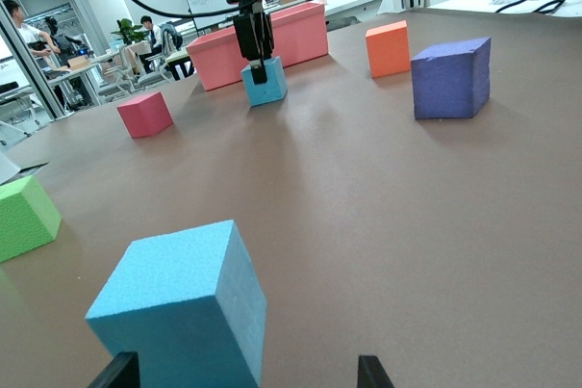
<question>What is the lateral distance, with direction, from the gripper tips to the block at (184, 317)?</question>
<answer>0.027 metres left.</answer>
